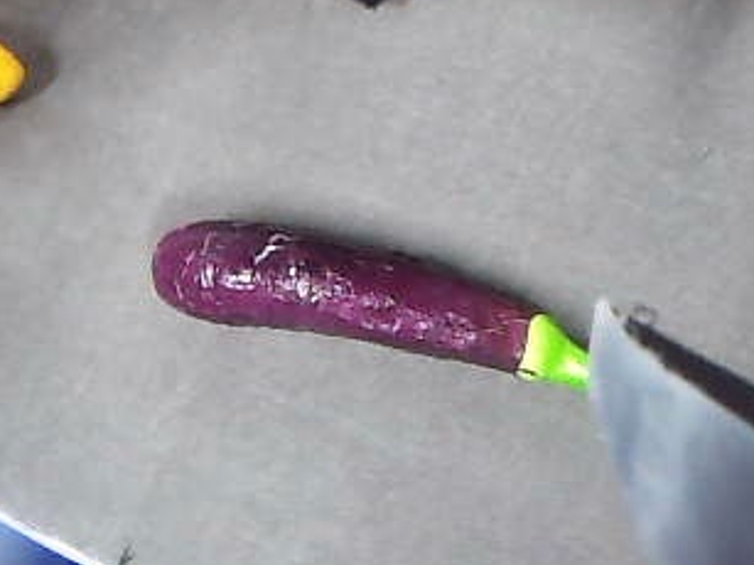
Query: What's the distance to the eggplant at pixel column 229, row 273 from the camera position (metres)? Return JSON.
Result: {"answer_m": 0.406}
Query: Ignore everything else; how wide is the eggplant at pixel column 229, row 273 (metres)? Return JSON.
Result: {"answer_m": 0.032}
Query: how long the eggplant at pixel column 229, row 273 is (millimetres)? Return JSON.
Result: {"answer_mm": 151}
